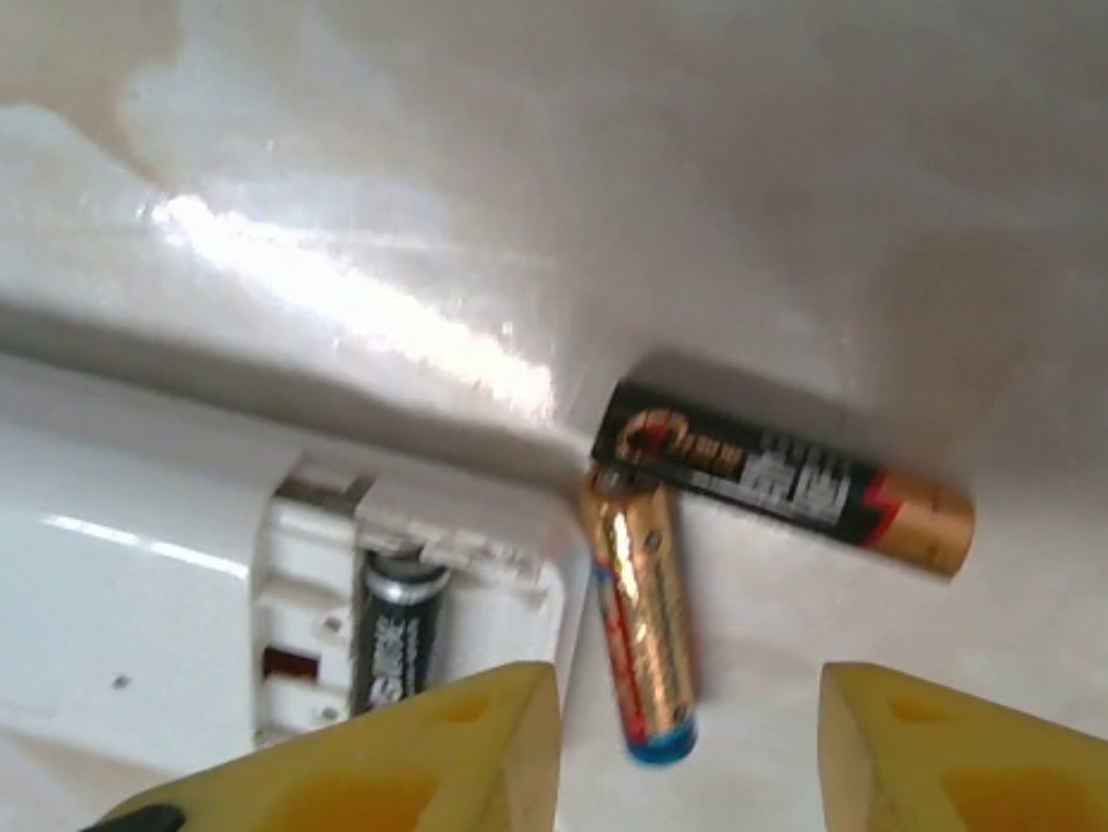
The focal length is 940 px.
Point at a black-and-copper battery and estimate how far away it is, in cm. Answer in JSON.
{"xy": [785, 477], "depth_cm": 10.2}
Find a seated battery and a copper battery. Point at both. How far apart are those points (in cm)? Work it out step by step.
Seated battery: pixel (401, 637), depth ≈ 11.2 cm
Copper battery: pixel (642, 625), depth ≈ 11.6 cm
Difference across the image ≈ 2.9 cm
Depth difference = 11.6 - 11.2 = 0.4 cm
Straight-line distance = sqrt(difference across the image^2 + depth difference^2) = sqrt(2.9^2 + 0.4^2) = 2.9 cm
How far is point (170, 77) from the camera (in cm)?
10.1
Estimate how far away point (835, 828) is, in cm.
8.6
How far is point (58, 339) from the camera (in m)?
0.117
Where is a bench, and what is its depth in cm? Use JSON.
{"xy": [639, 58], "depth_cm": 9.4}
